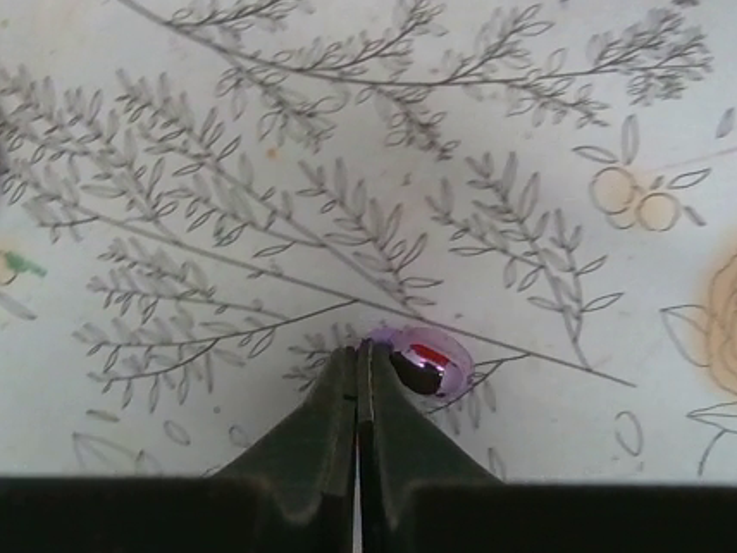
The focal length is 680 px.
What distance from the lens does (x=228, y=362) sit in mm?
158

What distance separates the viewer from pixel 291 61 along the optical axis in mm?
143

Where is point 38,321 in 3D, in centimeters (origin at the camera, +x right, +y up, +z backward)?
(-7.9, -1.1, -16.1)

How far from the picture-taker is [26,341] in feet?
0.533

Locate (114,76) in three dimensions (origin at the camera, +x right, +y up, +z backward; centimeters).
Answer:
(-5.6, 4.4, -14.7)

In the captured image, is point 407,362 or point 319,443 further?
point 407,362

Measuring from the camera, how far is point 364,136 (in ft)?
0.474

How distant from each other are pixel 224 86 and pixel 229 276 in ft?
0.137

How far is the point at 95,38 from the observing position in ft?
0.480

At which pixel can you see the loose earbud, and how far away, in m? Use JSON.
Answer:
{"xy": [426, 367], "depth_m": 0.151}

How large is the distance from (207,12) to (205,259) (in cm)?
5.3

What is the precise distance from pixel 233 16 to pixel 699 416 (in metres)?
0.133

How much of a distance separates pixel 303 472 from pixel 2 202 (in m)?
0.116

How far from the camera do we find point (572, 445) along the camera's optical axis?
0.503 ft

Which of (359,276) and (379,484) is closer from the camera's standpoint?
(379,484)

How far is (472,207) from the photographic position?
0.476 feet

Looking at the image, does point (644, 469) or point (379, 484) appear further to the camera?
point (644, 469)

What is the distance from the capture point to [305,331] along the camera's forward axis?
0.507 ft
